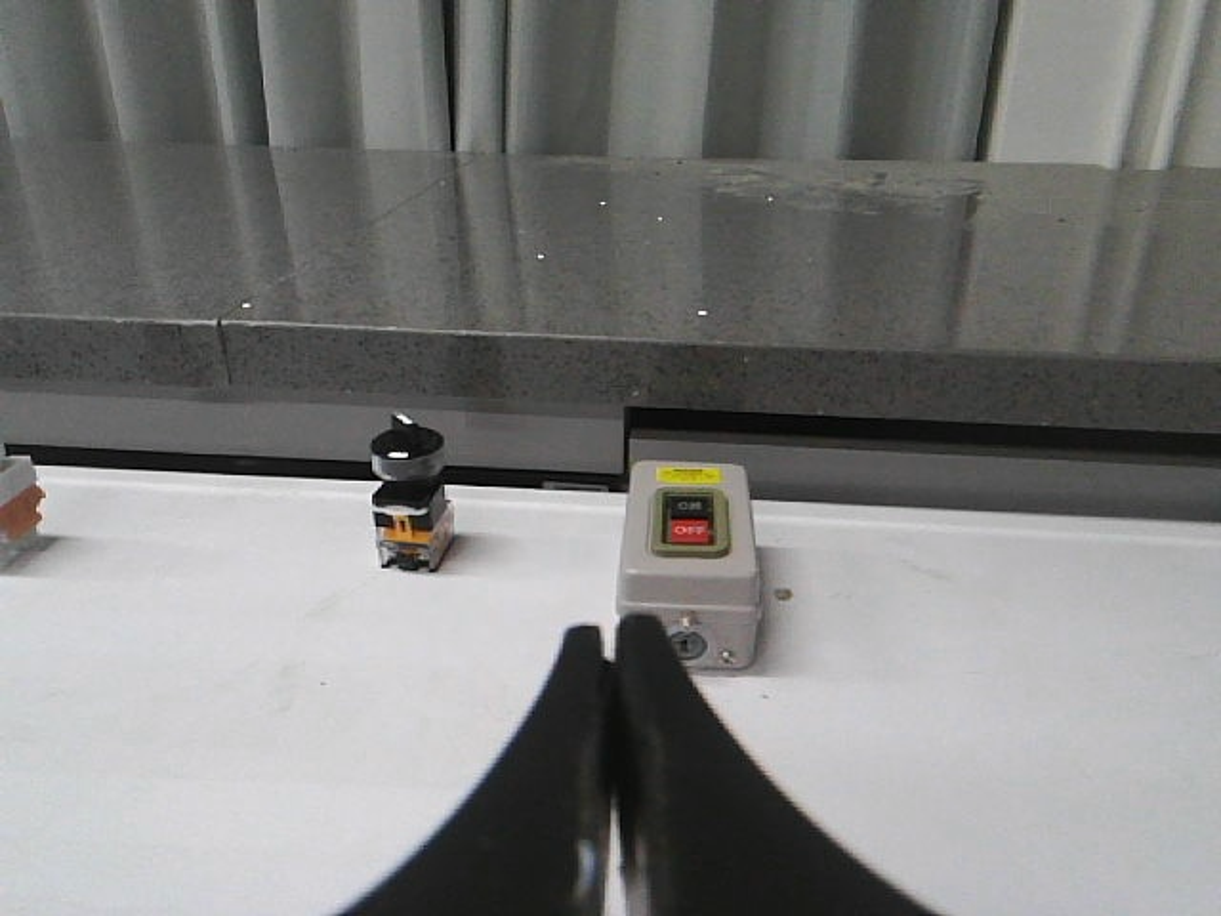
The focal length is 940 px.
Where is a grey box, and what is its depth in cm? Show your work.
Pixel: (687, 586)
Endpoints: (619, 565), (758, 565)
Span in pixels = 758 - 619 = 139 px
Real span ≈ 5.6 cm
Distance from the camera = focal length × real span / span in pixels = 940 × 5.6 / 139 = 37.9 cm
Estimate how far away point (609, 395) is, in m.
0.505
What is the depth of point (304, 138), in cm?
111.8
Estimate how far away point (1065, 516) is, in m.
0.516
